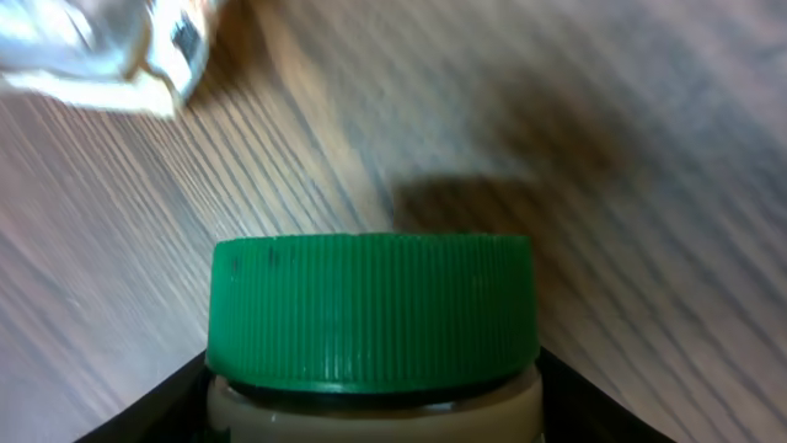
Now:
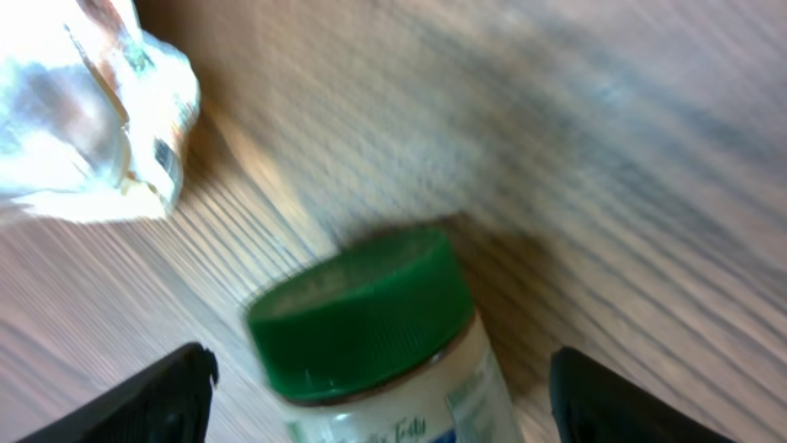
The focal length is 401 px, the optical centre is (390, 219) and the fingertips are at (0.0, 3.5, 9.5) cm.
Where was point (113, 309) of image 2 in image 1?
[99, 219]
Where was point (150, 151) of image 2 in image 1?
[171, 32]
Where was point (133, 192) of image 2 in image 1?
[145, 86]
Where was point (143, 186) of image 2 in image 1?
[158, 81]
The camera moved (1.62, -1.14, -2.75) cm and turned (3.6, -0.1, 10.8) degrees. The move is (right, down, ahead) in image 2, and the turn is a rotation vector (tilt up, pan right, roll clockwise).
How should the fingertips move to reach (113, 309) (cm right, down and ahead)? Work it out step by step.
Same point in image 1: (99, 219)
Lens distortion: small, but the point shifts too little to triangulate reliably
Estimated depth ≈ 19.8 cm
Right of the camera = (x - centre x) * depth / focal length = (113 - 390) * 19.8 / 401 = -13.7 cm
Down from the camera = (y - centre y) * depth / focal length = (309 - 219) * 19.8 / 401 = 4.4 cm
From the fingertips = (right, down, depth) - fingertips = (-13.7, 4.4, 19.8) - (0.0, 3.5, 9.5) = (-13.7, 0.9, 10.3) cm
Is that point where the fingertips would close? no
